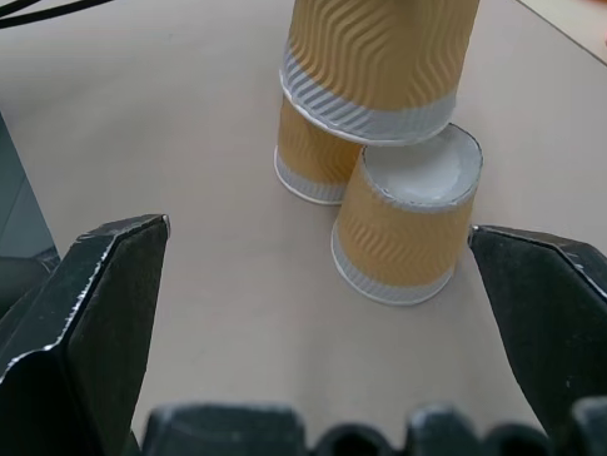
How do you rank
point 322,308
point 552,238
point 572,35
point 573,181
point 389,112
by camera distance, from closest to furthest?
point 552,238
point 389,112
point 322,308
point 573,181
point 572,35

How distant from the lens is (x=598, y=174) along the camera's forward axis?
0.313 meters

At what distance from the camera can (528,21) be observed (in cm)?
38.9

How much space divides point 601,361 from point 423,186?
0.146 metres

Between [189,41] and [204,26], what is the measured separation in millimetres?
20

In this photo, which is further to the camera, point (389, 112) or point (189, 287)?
point (189, 287)

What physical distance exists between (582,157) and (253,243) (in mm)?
218

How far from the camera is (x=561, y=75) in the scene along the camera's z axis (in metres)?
0.358

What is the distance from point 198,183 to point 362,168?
126mm

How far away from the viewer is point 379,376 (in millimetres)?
249

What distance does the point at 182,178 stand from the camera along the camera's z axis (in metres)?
0.306

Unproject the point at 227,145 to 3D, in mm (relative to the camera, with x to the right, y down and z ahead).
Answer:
(-50, -54, 320)

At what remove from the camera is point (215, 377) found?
0.809 feet

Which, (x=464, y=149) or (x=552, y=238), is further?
(x=464, y=149)

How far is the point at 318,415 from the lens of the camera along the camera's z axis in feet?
0.786

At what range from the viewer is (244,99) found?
0.341 meters

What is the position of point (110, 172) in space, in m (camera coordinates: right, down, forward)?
(-0.122, -0.035, 0.307)

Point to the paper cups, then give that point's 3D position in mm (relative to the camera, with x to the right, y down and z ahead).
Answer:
[384,26], at (27, -67, 163)
